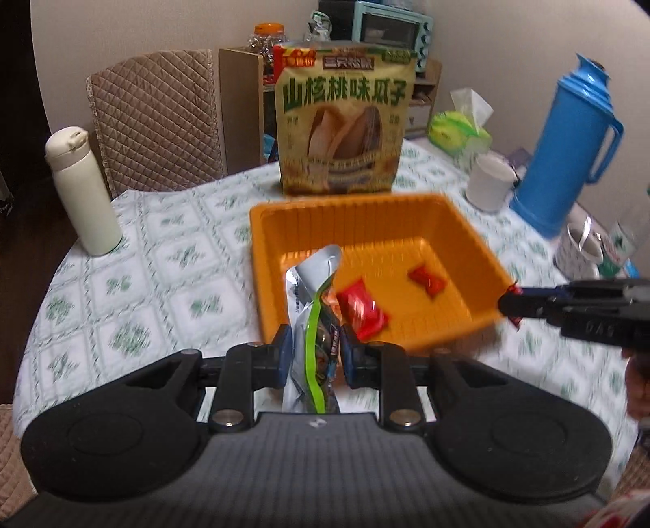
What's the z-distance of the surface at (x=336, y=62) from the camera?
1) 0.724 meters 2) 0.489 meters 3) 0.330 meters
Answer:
3) 0.330 meters
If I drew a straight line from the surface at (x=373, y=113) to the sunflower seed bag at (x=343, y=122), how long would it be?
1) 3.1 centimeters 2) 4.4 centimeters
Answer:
2) 4.4 centimeters
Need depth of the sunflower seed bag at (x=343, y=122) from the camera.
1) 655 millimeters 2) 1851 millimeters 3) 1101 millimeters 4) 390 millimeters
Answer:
4) 390 millimeters
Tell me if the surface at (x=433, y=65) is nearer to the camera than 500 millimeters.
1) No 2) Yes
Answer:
1) No
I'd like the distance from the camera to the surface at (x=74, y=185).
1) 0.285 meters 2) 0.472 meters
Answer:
1) 0.285 meters
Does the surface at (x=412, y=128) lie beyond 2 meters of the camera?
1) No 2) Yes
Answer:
1) No
